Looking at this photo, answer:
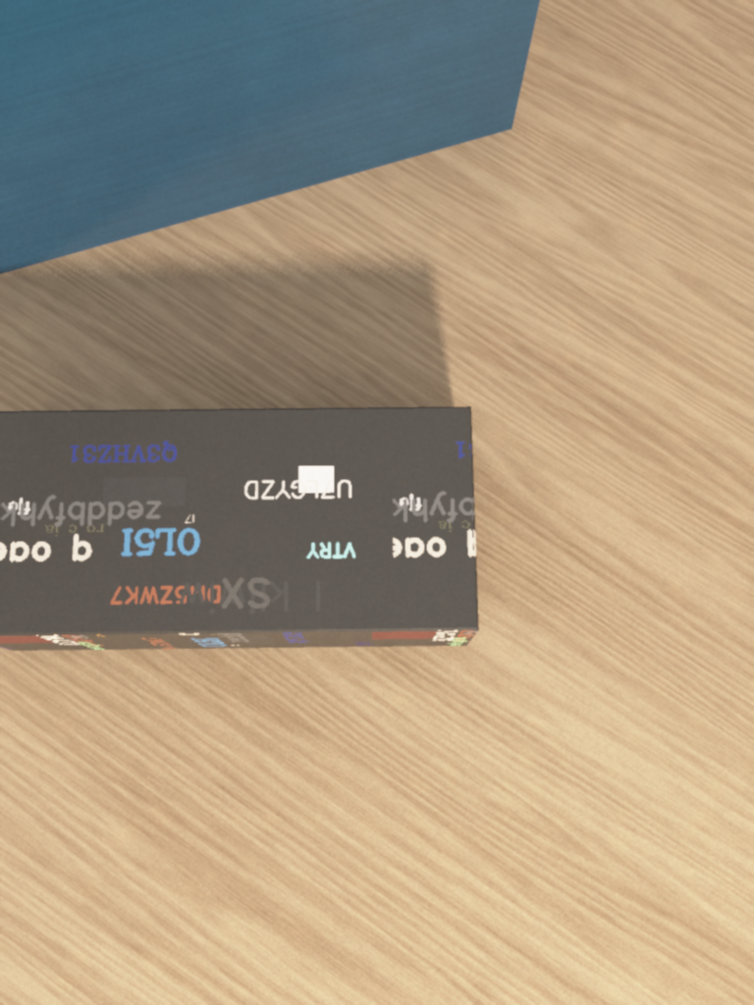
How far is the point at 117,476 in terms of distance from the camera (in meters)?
0.36

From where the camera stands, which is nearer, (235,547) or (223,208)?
(235,547)

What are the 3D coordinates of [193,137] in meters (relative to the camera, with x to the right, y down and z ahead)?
(-0.067, -0.133, 0.387)

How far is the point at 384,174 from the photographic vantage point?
445 mm

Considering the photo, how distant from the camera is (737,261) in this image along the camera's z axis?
1.429ft

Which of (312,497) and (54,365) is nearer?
(312,497)

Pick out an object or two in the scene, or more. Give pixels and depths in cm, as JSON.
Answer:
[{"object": "box", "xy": [237, 528], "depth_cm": 35.8}]

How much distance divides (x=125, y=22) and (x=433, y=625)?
8.31 inches

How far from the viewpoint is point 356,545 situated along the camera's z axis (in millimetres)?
357

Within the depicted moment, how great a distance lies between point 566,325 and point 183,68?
0.18 meters

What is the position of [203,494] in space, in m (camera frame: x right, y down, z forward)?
(-0.059, -0.003, 0.361)

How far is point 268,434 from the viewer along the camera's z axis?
36.6 cm

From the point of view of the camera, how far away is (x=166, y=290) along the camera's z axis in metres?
0.43

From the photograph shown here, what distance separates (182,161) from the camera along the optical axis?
0.40 meters

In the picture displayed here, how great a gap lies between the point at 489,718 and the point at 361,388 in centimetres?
13.8

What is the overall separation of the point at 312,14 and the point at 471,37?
0.07 meters

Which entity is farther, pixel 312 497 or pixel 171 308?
pixel 171 308

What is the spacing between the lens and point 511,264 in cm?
43.5
